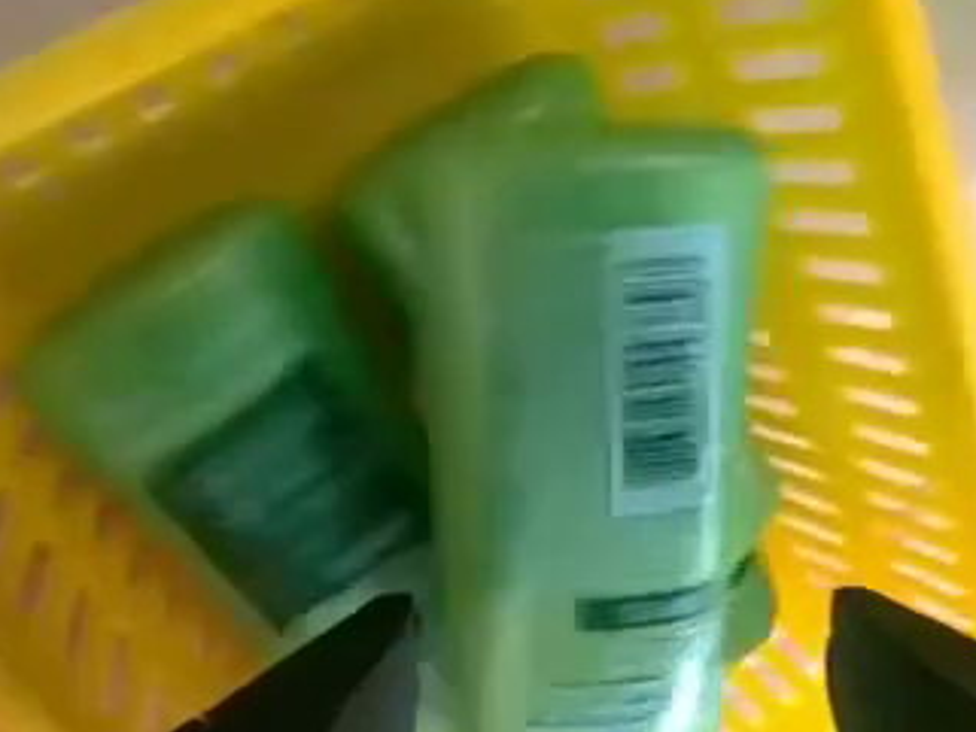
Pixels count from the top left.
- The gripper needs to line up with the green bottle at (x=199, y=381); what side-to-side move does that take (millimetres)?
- 48 mm left
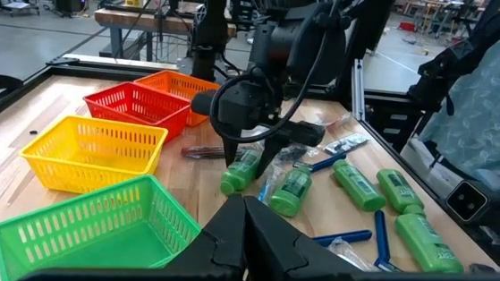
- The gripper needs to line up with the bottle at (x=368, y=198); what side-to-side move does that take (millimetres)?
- 200 mm right
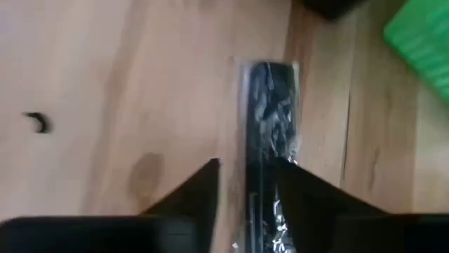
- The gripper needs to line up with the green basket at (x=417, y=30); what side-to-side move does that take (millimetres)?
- 89 mm right
